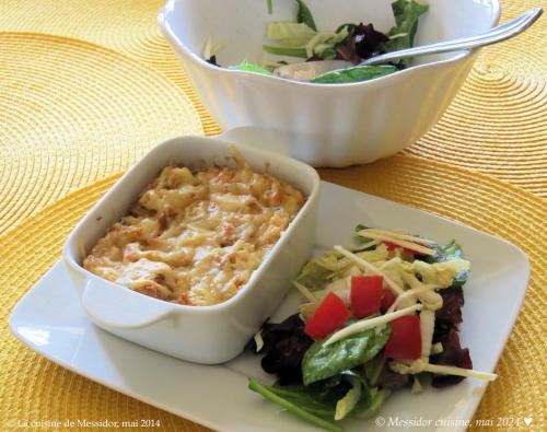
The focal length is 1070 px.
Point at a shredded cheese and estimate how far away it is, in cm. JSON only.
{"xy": [439, 370], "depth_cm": 49.3}
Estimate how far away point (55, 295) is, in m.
0.54
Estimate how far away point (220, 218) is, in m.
0.55
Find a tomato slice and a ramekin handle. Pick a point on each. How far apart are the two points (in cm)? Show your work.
Tomato slice: at (327, 317), depth ≈ 50.7 cm
Ramekin handle: at (121, 306), depth ≈ 48.6 cm
Difference across the image ≈ 9.5 cm
Depth difference = 50.7 - 48.6 = 2.1 cm
Total distance = √(difference across the image² + depth difference²) = √(9.5² + 2.1²) = 9.7 cm
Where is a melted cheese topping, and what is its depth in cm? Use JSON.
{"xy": [197, 233], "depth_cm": 54.2}
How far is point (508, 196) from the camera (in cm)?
61.8
